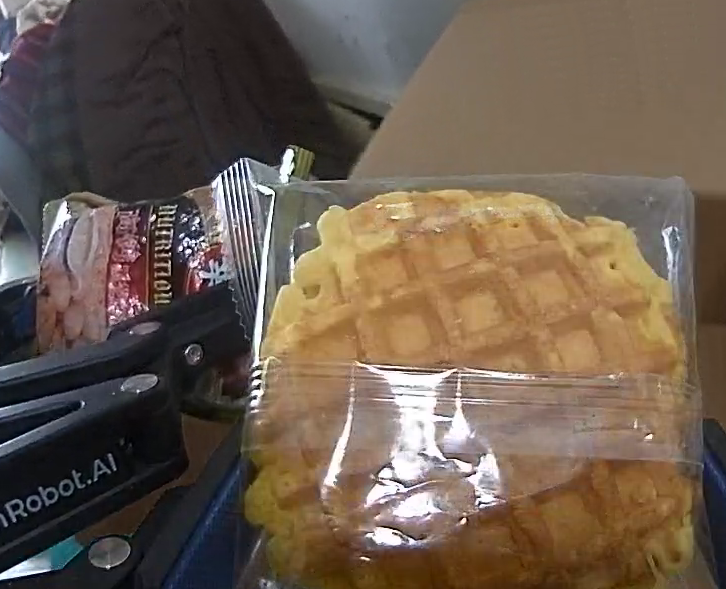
pixel (208, 123) z-depth (centimeters) ... 76.3
pixel (408, 536) observed depth (centimeters) ... 8.8
pixel (419, 579) depth from viewpoint (centimeters) ... 8.7
pixel (242, 46) camera range (centimeters) ... 77.6
camera-to-pixel (420, 299) distance (centimeters) ... 10.7
sensor-to-pixel (240, 334) distance (centimeters) ... 14.7
